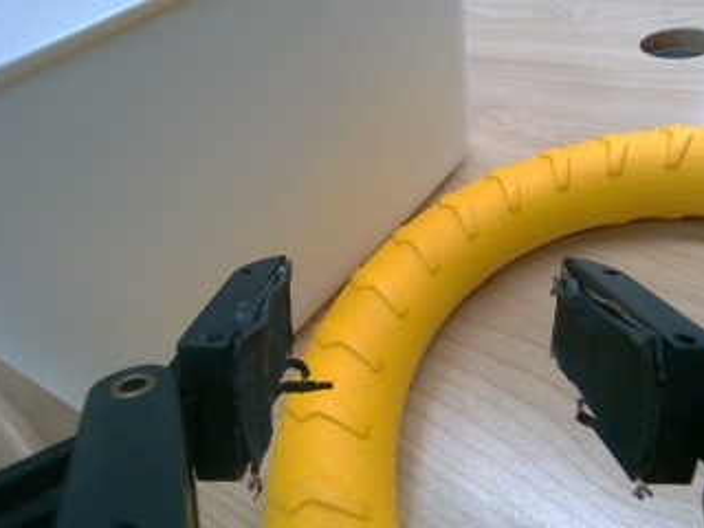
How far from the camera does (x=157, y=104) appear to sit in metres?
0.143

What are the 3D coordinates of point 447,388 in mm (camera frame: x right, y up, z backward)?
(39, -50, -191)

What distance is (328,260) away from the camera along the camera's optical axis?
227 millimetres

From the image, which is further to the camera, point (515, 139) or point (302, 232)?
point (515, 139)

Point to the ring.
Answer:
(390, 320)

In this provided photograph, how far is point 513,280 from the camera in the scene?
0.717 feet

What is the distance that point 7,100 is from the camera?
116mm

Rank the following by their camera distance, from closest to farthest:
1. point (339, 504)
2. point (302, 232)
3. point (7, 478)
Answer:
point (7, 478) < point (339, 504) < point (302, 232)

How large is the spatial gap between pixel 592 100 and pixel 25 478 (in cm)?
34.0

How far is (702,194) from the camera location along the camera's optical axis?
0.643ft

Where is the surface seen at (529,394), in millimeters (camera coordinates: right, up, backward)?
(68, -50, -180)

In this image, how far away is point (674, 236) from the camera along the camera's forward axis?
0.691ft

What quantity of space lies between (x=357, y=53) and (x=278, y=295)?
0.441ft

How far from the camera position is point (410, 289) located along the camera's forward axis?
0.183 meters

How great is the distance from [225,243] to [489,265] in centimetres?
11.0

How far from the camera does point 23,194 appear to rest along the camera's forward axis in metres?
0.127

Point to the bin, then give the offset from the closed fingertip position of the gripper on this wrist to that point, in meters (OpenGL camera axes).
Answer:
[137,199], offset (-0.081, 0.026, -0.038)

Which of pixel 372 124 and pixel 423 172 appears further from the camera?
pixel 423 172
